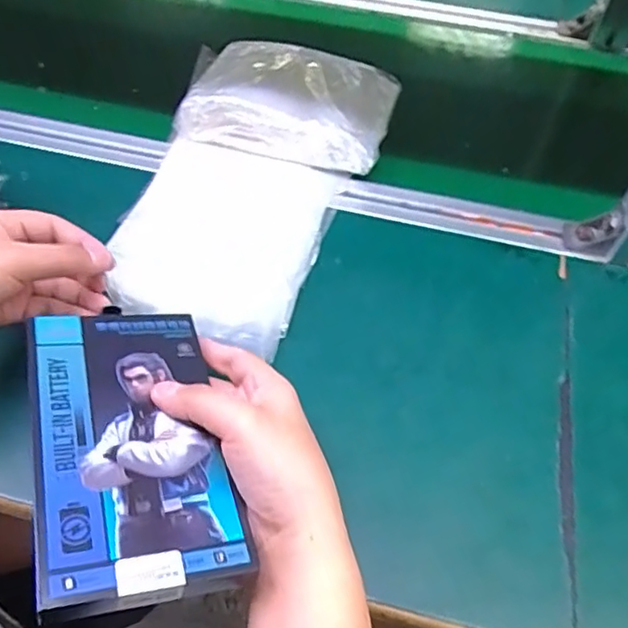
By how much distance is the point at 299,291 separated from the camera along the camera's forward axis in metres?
0.438

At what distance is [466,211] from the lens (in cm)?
52.5

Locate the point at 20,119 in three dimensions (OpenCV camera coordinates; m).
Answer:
(-0.273, -0.178, 0.552)

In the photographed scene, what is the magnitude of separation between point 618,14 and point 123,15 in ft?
1.900

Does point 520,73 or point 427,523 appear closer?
point 427,523

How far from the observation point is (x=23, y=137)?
1.793 ft

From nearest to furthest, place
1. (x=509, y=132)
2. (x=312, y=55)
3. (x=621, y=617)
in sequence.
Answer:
(x=621, y=617)
(x=312, y=55)
(x=509, y=132)

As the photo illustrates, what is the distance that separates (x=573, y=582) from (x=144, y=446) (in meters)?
0.245

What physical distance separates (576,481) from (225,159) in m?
0.371

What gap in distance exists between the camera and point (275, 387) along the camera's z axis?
324mm

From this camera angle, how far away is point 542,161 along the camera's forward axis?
2.730 feet

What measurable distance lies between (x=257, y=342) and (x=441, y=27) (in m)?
0.505

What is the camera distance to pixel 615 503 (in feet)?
1.196

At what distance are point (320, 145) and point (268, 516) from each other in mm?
335

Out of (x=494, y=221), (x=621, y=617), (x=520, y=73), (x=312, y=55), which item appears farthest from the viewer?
(x=520, y=73)

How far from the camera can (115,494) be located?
0.884 ft

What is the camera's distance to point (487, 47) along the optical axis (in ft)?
2.344

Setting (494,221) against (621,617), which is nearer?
(621,617)

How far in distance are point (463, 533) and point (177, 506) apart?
16.8 centimetres

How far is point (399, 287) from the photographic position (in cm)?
45.8

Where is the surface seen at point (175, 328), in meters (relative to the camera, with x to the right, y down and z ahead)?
(-0.084, 0.010, 0.357)

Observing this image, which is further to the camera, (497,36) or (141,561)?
(497,36)

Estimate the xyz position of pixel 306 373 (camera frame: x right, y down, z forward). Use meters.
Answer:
(-0.006, 0.041, 0.399)
